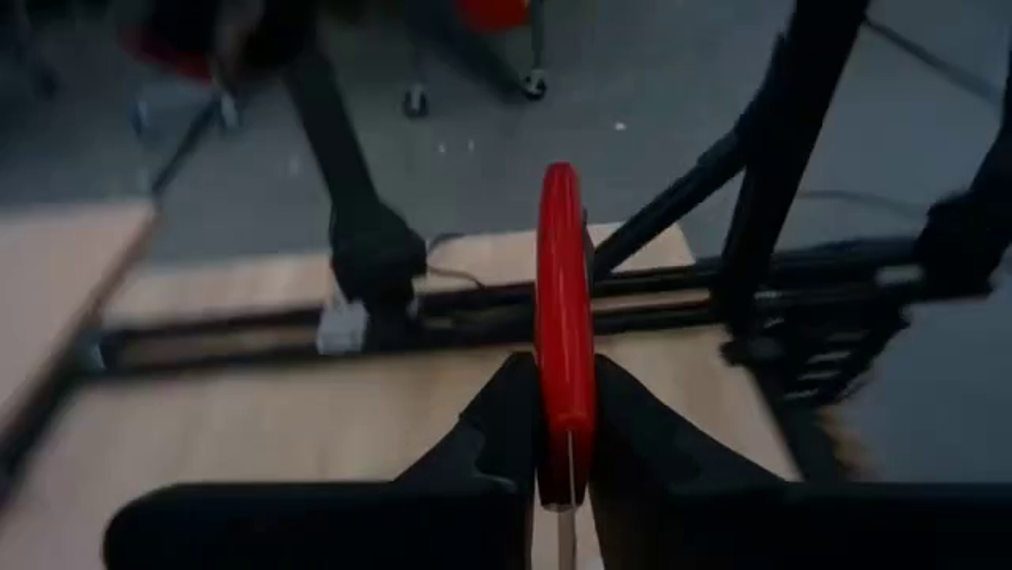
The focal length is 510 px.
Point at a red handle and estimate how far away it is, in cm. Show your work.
Location: (563, 333)
Endpoints: (536, 335), (591, 334)
Apparent size = sqrt((591 - 536)^2 + (335 - 334)^2) = 55 px
Physical size: about 1.1 cm
Distance from the camera = focal length * physical size / apparent size = 510 * 1.1 / 55 = 10.2 cm
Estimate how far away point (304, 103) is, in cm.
43.0
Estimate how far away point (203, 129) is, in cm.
251.9
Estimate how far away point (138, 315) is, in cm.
63.2
